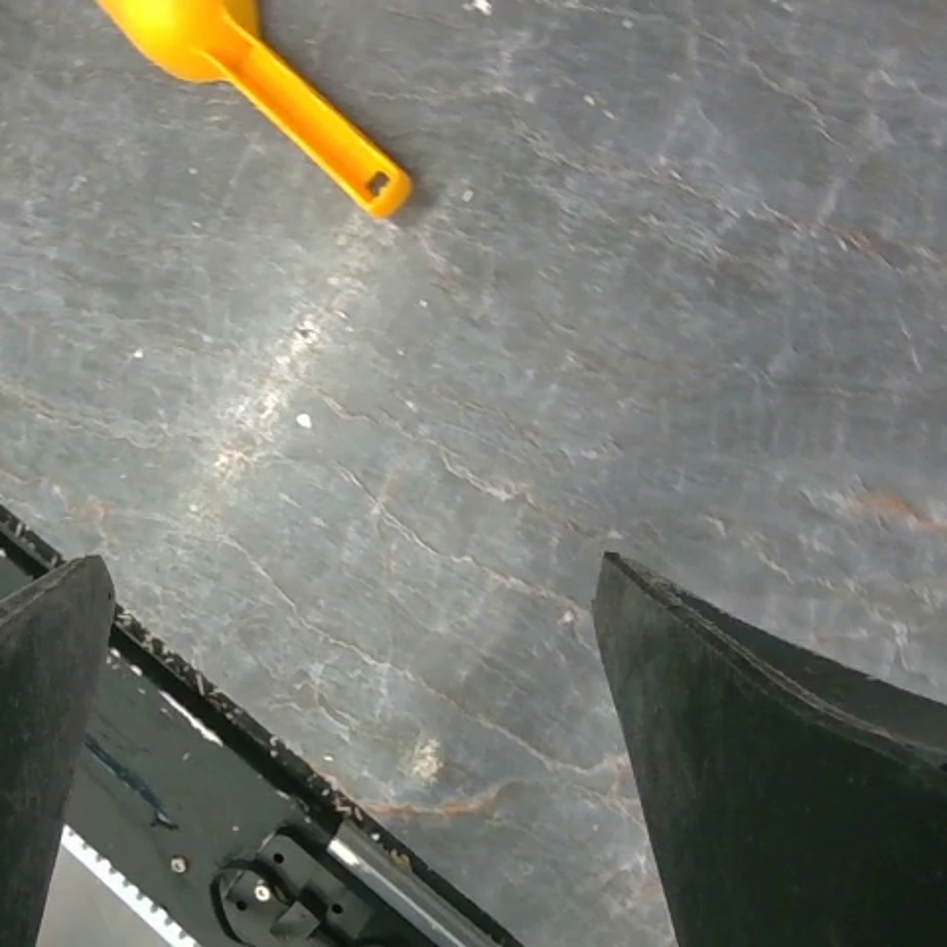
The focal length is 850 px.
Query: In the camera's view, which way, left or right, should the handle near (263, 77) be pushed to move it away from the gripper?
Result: left
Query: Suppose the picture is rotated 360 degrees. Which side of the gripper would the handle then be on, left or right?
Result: left
